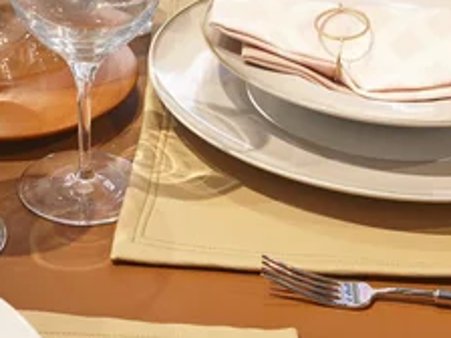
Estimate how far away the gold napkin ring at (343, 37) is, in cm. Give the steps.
Endpoints: (326, 8), (361, 58)
Physical size ≈ 4.4 cm
Apparent size = sqrt((361 - 326)^2 + (58 - 8)^2) = 61 px
Focal length ≈ 1120 px
Distance from the camera = focal length * physical size / apparent size = 1120 * 4.4 / 61 = 80.8 cm
